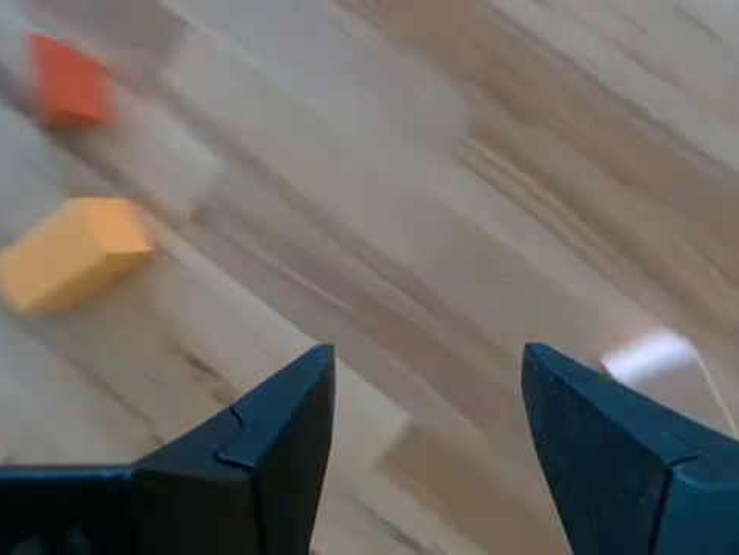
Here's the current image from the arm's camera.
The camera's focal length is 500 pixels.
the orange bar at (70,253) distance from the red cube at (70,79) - 8.2 cm
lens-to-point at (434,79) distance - 21.5 cm
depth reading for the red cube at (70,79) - 23.6 cm
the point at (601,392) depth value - 7.9 cm
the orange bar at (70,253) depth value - 22.8 cm
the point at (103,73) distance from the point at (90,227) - 8.3 cm
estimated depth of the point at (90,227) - 22.5 cm
